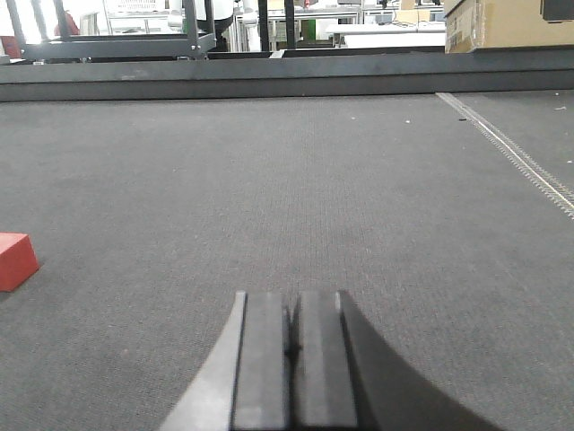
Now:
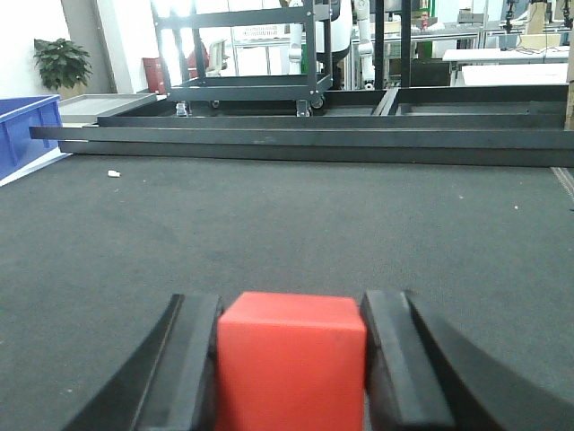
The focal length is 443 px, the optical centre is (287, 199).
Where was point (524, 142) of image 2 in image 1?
[410, 67]
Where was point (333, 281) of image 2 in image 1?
[216, 193]
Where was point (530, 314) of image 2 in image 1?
[434, 200]
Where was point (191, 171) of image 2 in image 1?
[42, 112]
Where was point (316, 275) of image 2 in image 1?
[195, 189]
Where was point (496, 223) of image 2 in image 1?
[390, 134]
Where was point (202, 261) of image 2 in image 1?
[46, 189]
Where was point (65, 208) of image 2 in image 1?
out of view
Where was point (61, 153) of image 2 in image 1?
out of view
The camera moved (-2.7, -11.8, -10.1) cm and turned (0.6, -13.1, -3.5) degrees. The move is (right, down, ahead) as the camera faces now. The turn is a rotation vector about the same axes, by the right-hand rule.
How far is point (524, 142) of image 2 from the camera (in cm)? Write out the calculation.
Same point in image 1: (410, 67)
Lens distortion: small
Without the rotation = (410, 67) rotated by (-0.6, 13.1, 3.5) degrees = (537, 71)
Parallax in y = 71 − 142 = -71 px
Pixels from centre = 71 − 199 = -128 px
Depth = (focal length × move down − pixels from centre × move ahead) / parallax = (443 × (-11.8) − (-128) × (-10.1)) / (-71) = (-5227.4 − 1292.8) / (-71) = -6520.2 / (-71) = 91.8 cm
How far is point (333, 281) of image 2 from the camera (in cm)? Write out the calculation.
Same point in image 1: (216, 193)
Lens distortion: small
Without the rotation = (216, 193) rotated by (-0.6, 13.1, 3.5) degrees = (318, 197)
Parallax in y = 197 − 281 = -84 px
Pixels from centre = 197 − 199 = -2 px
Depth = (focal length × move down − pixels from centre × move ahead) / parallax = (443 × (-11.8) − (-2) × (-10.1)) / (-84) = (-5227.4 − 20.2) / (-84) = -5247.6 / (-84) = 62.5 cm
